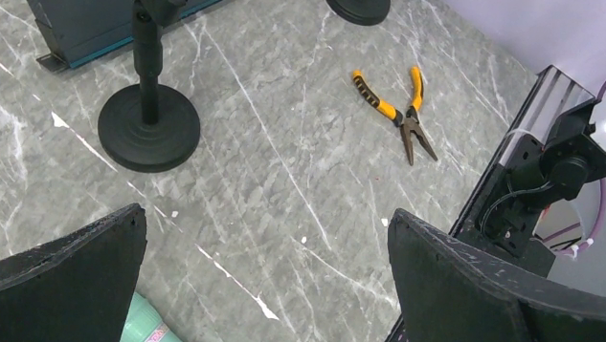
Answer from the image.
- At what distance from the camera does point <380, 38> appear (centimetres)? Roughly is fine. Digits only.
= 64
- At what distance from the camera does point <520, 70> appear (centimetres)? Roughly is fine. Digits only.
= 71
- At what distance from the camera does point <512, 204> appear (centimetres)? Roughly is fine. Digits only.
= 56
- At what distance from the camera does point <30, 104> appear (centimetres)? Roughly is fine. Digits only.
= 43
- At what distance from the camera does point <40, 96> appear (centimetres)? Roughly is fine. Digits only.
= 44
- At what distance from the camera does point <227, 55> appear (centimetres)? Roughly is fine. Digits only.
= 53
